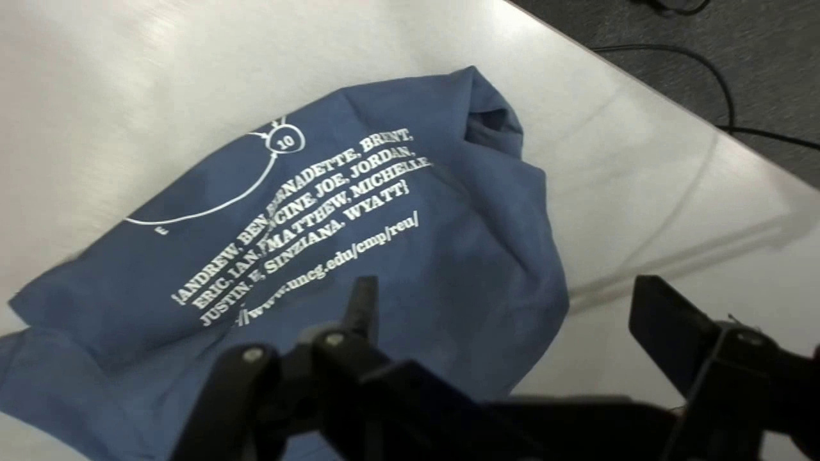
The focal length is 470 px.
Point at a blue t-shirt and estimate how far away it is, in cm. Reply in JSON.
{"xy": [380, 186], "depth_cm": 39.1}
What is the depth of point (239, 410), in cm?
9.1
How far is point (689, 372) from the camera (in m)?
0.128
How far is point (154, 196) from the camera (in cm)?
38.1
